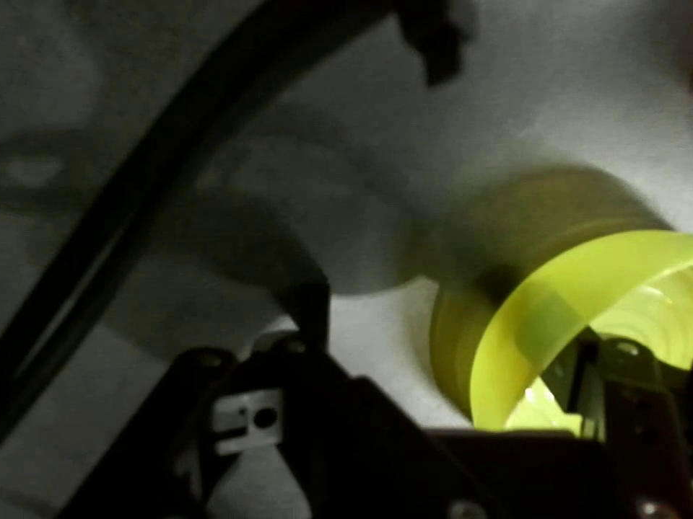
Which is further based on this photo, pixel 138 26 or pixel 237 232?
pixel 237 232

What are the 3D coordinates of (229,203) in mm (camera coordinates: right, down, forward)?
(-35, -17, 158)

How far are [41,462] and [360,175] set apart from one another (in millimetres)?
149

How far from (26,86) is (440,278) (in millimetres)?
132

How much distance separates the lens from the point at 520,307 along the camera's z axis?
0.17 m

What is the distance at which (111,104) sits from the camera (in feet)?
0.47

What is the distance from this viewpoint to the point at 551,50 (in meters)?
0.15

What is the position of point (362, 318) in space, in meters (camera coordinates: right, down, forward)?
(0.005, 0.020, 0.176)

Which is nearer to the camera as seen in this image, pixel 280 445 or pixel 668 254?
pixel 280 445

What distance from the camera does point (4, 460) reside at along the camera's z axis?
0.18 meters

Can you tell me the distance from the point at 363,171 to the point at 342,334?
55 mm

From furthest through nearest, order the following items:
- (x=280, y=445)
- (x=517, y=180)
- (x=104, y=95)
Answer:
(x=517, y=180) → (x=104, y=95) → (x=280, y=445)

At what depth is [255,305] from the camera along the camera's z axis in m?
0.17

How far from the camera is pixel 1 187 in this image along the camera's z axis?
0.491 feet

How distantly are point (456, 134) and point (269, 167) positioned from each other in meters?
0.06

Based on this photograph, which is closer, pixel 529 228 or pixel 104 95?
pixel 104 95

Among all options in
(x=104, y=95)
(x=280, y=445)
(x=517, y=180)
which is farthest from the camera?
(x=517, y=180)

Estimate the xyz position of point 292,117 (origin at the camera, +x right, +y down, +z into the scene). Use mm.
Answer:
(-15, -41, 151)

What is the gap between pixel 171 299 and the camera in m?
0.17

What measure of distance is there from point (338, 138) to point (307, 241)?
3.3 centimetres

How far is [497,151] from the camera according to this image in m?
0.16

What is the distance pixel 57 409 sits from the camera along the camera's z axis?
0.581 ft

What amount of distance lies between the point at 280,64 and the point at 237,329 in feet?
0.27
